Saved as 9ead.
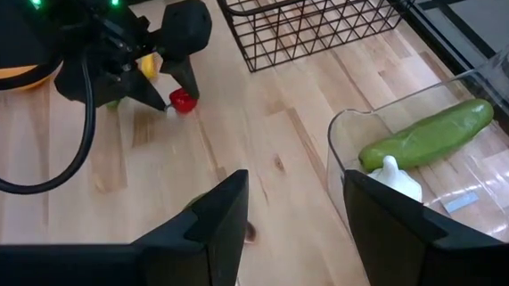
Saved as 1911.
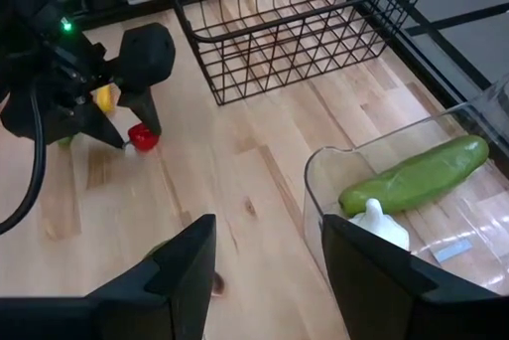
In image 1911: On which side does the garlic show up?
right
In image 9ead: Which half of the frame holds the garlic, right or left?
right
